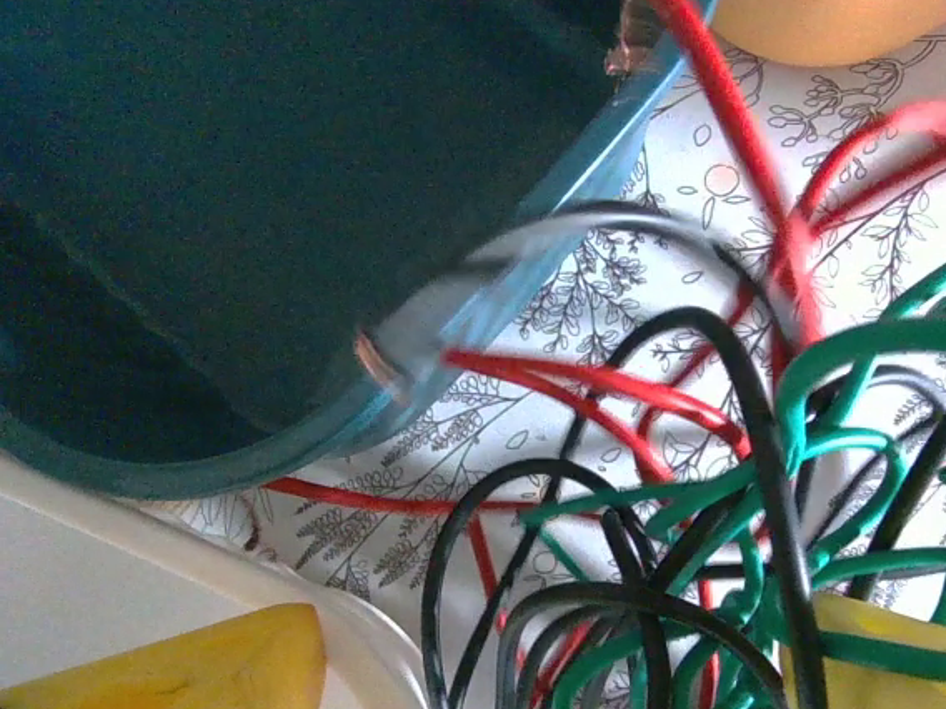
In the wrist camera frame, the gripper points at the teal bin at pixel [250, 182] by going up.
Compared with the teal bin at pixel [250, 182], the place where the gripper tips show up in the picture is lower.
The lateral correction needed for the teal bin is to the left.
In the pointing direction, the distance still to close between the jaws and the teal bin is 11.7 cm.
